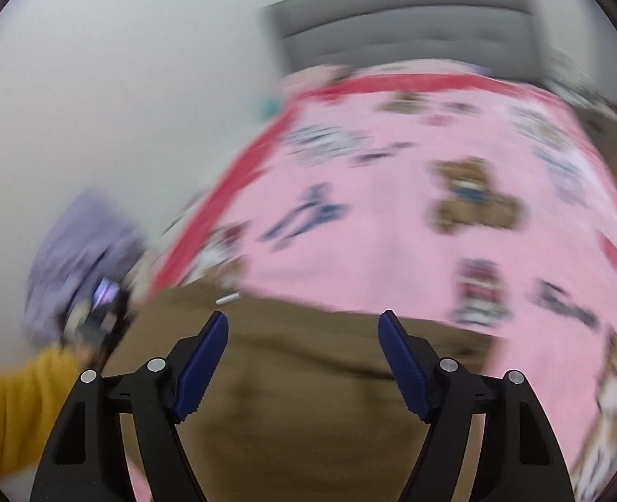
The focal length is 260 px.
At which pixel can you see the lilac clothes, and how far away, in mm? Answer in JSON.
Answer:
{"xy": [83, 241], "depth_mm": 508}

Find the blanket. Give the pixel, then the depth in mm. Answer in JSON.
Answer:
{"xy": [388, 252], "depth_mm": 414}

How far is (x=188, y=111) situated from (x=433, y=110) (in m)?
0.937

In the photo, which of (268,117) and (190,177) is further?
(268,117)

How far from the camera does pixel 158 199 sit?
2.803 feet

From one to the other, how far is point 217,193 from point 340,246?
0.497 meters

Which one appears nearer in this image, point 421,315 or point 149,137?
point 421,315

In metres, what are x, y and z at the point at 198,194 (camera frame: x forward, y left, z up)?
(0.967, 0.449, 0.232)

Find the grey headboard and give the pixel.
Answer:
[403, 33]

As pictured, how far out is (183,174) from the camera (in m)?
0.932

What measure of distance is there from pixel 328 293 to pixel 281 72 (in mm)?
1484

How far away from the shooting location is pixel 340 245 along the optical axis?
18.17 inches

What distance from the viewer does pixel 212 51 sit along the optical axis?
34.58 inches

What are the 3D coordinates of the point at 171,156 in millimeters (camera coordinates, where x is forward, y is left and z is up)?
(863, 542, 373)

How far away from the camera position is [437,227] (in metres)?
0.402

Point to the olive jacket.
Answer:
(305, 404)

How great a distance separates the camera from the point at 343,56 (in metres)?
1.119

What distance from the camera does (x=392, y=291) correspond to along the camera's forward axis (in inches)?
14.54

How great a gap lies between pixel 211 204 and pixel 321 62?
1125mm

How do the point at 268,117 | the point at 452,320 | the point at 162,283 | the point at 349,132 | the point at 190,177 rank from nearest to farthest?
the point at 452,320
the point at 162,283
the point at 349,132
the point at 190,177
the point at 268,117

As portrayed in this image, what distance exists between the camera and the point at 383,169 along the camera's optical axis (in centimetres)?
55.9
